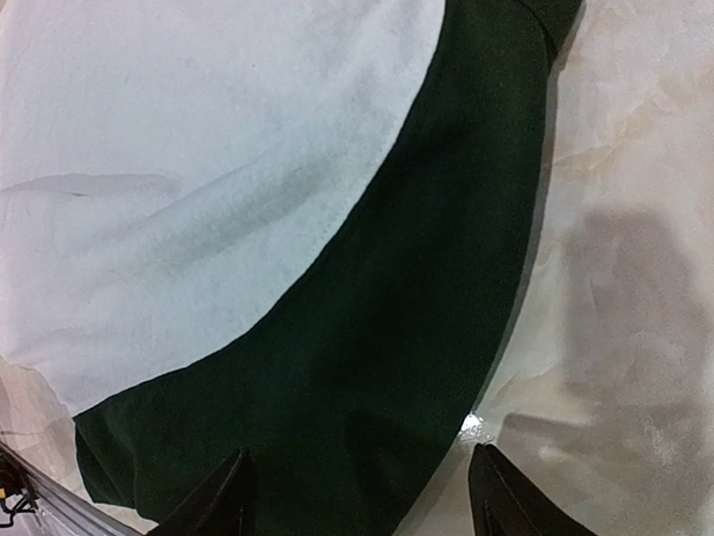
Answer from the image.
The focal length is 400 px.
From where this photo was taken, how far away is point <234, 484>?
Approx. 0.076 metres.
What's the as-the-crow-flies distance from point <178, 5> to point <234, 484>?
Approx. 0.200 metres.
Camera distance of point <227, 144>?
Approx. 0.144 metres.
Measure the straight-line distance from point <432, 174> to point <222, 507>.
Approx. 0.103 metres.
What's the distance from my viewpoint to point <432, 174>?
Approx. 0.114 metres.
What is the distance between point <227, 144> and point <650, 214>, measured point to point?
Approx. 0.149 metres.
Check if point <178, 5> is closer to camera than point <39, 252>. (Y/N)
Y.
